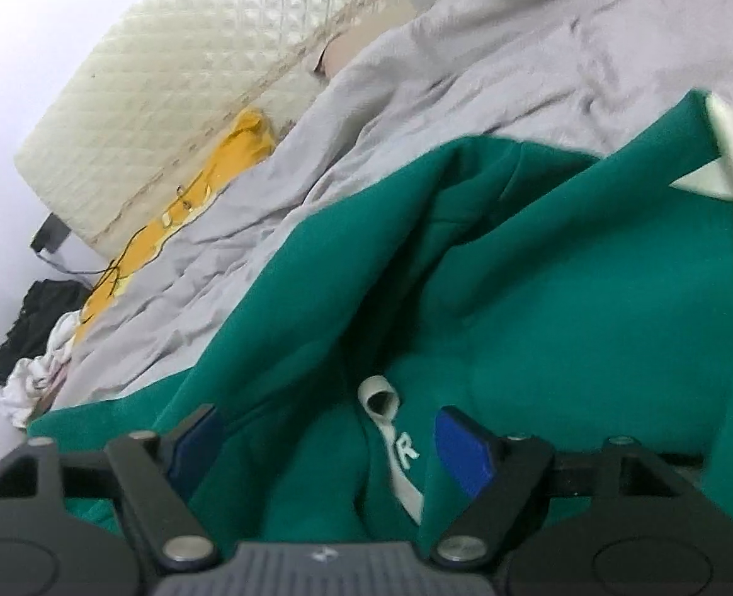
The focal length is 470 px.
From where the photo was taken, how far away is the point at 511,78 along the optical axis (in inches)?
19.71

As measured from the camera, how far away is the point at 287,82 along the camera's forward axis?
94.4cm

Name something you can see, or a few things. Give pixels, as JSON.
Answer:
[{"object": "white drawstring", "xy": [386, 416]}]

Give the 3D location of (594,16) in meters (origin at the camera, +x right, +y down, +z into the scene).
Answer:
(0.312, -0.371, 0.483)

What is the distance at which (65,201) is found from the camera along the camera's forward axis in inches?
40.88

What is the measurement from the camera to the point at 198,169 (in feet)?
3.372

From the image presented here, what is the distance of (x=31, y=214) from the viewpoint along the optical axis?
1109 mm

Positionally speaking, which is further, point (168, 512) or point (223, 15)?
point (223, 15)

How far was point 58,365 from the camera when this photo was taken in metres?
1.017

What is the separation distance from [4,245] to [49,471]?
1.549 metres

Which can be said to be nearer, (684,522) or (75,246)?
(684,522)

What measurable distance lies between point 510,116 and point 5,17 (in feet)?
4.110

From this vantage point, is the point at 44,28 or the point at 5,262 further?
the point at 5,262

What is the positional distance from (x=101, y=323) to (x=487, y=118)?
76.2 cm

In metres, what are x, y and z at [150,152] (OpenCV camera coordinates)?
(-0.513, -0.353, 0.997)

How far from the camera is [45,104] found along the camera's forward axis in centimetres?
93.8

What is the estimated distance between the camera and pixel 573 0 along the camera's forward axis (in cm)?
52.7

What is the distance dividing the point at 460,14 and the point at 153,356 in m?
0.686
